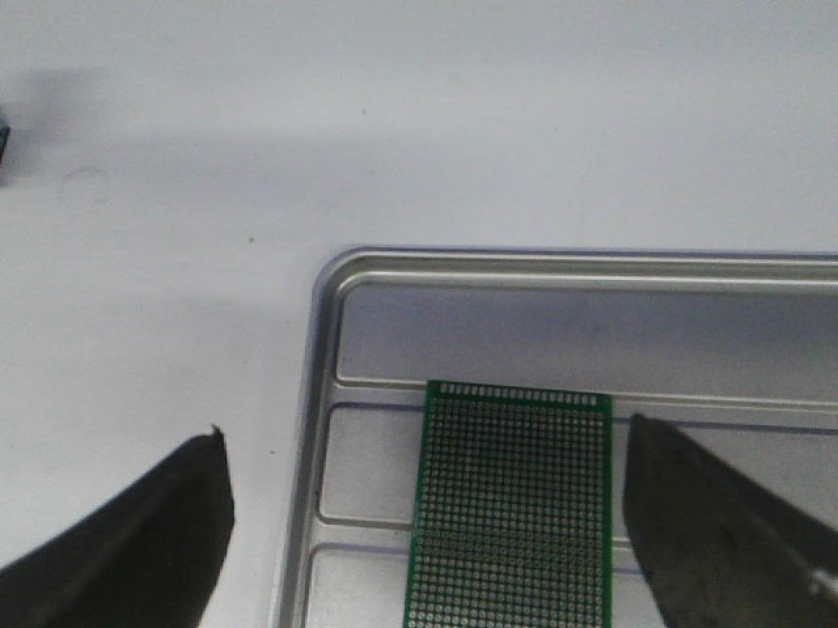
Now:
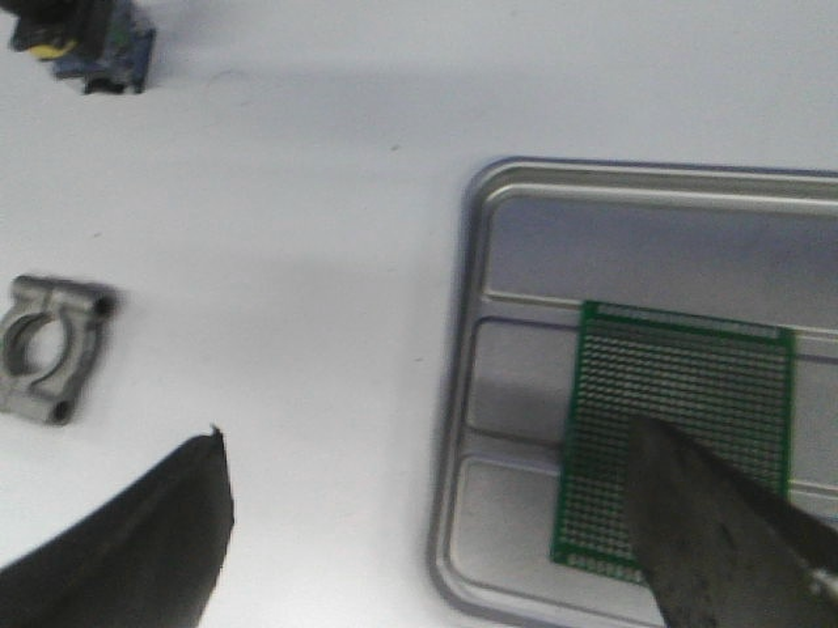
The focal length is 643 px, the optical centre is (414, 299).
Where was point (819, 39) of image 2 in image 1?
[624, 133]
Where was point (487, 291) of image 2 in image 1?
[339, 377]
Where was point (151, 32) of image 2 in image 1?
[5, 129]
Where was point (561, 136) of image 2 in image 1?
[404, 225]
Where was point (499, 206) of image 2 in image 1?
[350, 293]
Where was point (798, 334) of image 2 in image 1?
[613, 399]
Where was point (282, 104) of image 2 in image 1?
[137, 200]
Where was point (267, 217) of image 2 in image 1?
[120, 313]
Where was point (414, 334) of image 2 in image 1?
[267, 424]
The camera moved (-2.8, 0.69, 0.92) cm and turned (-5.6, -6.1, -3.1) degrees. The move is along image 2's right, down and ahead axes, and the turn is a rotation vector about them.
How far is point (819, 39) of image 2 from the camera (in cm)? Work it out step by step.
Match in image 1: (624, 133)
Lens distortion: small
With the camera's turn undone = (624, 133) rotated by (5.6, 6.1, 3.1) degrees = (722, 70)
Parallax in x = 722 − 819 = -97 px
Pixels from centre = 722 − 414 = 308 px
Depth = (focal length × move right − pixels from centre × move ahead) / parallax = (643 × (-2.8) − 308 × 0.92) / (-97) = (-1800.4 − 283.36) / (-97) = -2083.76 / (-97) = 21.5 cm
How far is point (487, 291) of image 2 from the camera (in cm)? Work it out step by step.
Match in image 1: (339, 377)
Lens distortion: small
With the camera's turn undone = (339, 377) rotated by (5.6, 6.1, 3.1) degrees = (406, 311)
Parallax in x = 406 − 487 = -81 px
Pixels from centre = 406 − 414 = -8 px
Depth = (focal length × move right − pixels from centre × move ahead) / parallax = (643 × (-2.8) − (-8) × 0.92) / (-81) = (-1800.4 − (-7.36)) / (-81) = -1793.04 / (-81) = 22.1 cm
